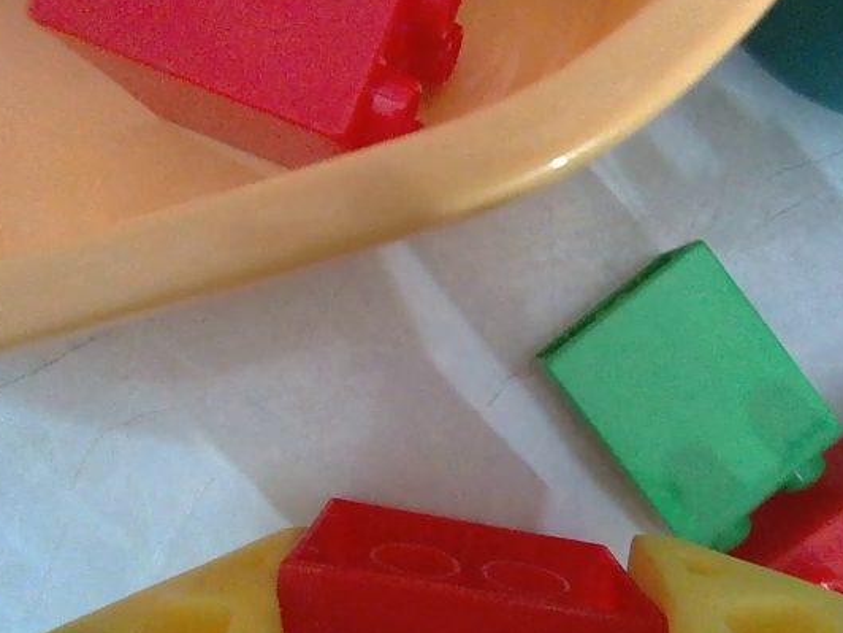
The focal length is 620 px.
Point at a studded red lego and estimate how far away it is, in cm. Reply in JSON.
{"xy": [298, 59], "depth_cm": 7.1}
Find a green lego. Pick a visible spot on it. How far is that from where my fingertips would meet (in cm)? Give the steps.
Where the fingertips would meet: pixel (479, 574), depth ≈ 9.3 cm
Green lego: pixel (678, 375), depth ≈ 9.5 cm
Ahead = object depth − fingertip depth = 9.5 − 9.3 = 0.2 cm
Right of the fingertips ≈ 3.1 cm
Down from the fingertips ≈ -3.0 cm
Total distance = √(ahead² + right² + down²) = √(0.2² + 3.1² + (-3.0)²) = 4.3 cm
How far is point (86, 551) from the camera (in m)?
0.104
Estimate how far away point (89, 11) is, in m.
0.070
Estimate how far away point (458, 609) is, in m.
0.065
